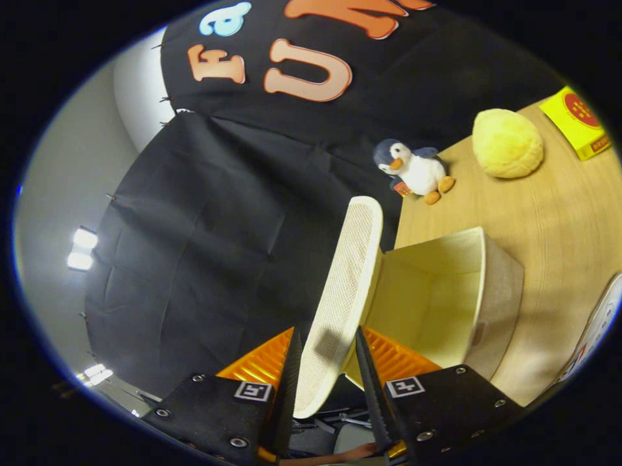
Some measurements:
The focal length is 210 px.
Q: the spot at 299,286 further than 50 centimeters from cam
(A) No (B) Yes
A: (B) Yes
Q: Determine whether the spot at 250,377 is positioned farther from the camera than the spot at 448,290.
(A) Yes (B) No
A: (B) No
Q: what's the real distance the spot at 448,290 to the spot at 299,286
(A) 34.1 centimeters (B) 190.4 centimeters (C) 60.5 centimeters (D) 107.3 centimeters
A: (C) 60.5 centimeters
Q: Tell me if the spot at 360,125 is beyond 95 centimeters from the camera.
(A) Yes (B) No
A: (B) No
Q: Does the spot at 433,213 or the spot at 210,251 sit farther from the camera?
(A) the spot at 210,251 (B) the spot at 433,213
A: (A) the spot at 210,251
Q: The spot at 335,215: more than 58 centimeters from the lens or not?
(A) Yes (B) No
A: (A) Yes
